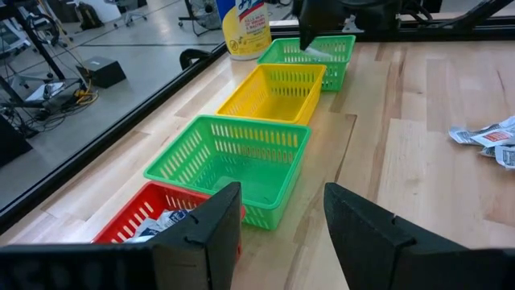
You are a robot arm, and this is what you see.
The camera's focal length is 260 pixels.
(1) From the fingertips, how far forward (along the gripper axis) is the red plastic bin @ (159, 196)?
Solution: about 13cm
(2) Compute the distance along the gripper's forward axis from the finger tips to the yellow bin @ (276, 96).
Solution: about 35cm
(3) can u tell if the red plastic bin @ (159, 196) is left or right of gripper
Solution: left
